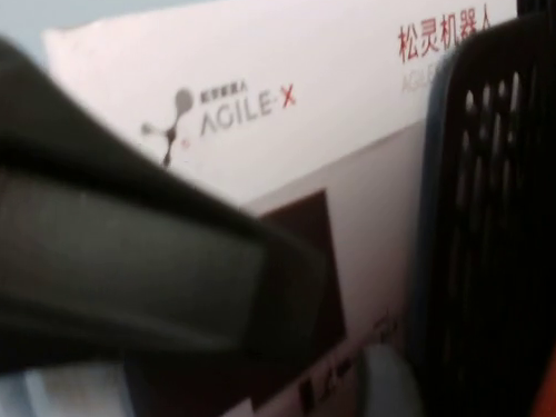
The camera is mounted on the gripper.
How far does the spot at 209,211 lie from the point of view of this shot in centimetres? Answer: Somewhere near 10.7 cm.
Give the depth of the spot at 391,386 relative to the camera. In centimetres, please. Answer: Maybe 9.6 cm.
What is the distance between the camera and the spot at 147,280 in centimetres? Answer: Roughly 10.2 cm from the viewpoint.
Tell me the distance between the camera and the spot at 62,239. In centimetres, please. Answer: It's 9.5 cm away.
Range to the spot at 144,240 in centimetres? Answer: I'd estimate 10.2 cm.
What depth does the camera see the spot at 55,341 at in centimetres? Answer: The depth is 9.4 cm.
